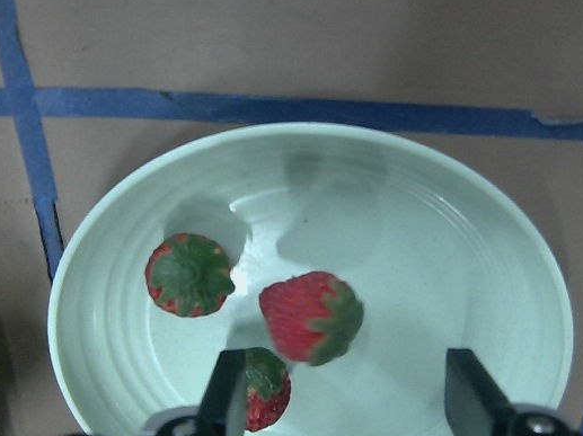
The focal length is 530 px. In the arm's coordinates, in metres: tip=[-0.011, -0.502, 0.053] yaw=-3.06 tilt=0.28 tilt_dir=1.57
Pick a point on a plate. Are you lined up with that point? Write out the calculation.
Plate: pixel (447, 264)
Going straight down, the gripper lands at: (344, 297)
Offset right in the picture ≈ 0.038 m
Offset up in the picture ≈ 0.009 m
Picture right, in the arm's axes = (cos(yaw), sin(yaw)) = (cos(-3.06), sin(-3.06)) = (-0.997, -0.082)
Picture up, in the arm's axes = (-sin(yaw), cos(yaw)) = (0.082, -0.997)
Move = offset right × picture right + offset up × picture up = 0.038 × (-0.997, -0.082) + 0.009 × (0.082, -0.997) = (-0.037, -0.012) m
Target = tip + move = (-0.011, -0.502) + (-0.037, -0.012) = (-0.048, -0.514) m
Distance to move = √((-0.037)² + (-0.012)²) = 0.039 m
Lined up (within 0.02 m)? 0.039 ≥ 0.02, so no
